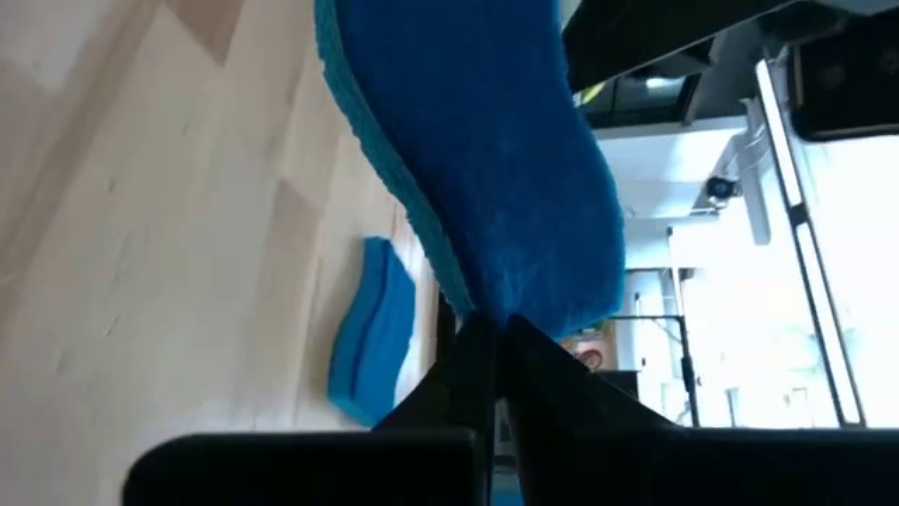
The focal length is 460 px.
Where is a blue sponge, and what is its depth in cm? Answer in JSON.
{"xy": [444, 68], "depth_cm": 9.4}
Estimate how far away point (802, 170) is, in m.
3.383
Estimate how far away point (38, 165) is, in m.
0.105
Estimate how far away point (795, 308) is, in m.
3.506
